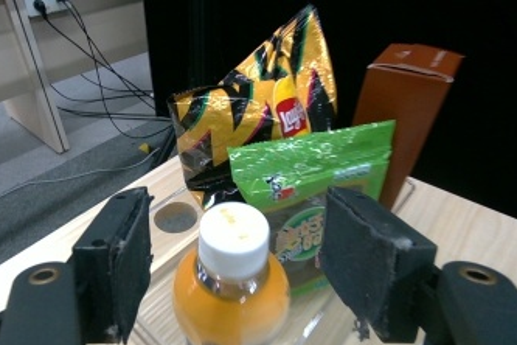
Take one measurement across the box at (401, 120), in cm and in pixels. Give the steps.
Physical size ≈ 4.9 cm
Edge pixels: (359, 102), (427, 132)
Size in pixels = sqrt((427 - 359)^2 + (132 - 102)^2) = 74 px
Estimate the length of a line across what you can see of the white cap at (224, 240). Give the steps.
Physical size ≈ 2.6 cm
Edge pixels: (199, 240), (267, 240)
Size in pixels = 267 - 199 = 68 px
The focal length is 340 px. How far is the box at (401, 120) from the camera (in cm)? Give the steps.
Distance from the camera = focal length * physical size / size in pixels = 340 * 4.9 / 74 = 22.5 cm
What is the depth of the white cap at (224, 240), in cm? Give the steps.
Distance from the camera = focal length * physical size / size in pixels = 340 * 2.6 / 68 = 13.0 cm
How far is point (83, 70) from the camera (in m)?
1.428
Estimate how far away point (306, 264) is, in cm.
27.3
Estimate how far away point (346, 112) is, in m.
1.093
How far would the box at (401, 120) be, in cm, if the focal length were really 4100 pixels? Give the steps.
Distance from the camera = focal length * physical size / size in pixels = 4100 * 4.9 / 74 = 271.5 cm
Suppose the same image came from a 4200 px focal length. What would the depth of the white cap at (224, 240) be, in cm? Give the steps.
Distance from the camera = focal length * physical size / size in pixels = 4200 * 2.6 / 68 = 160.6 cm
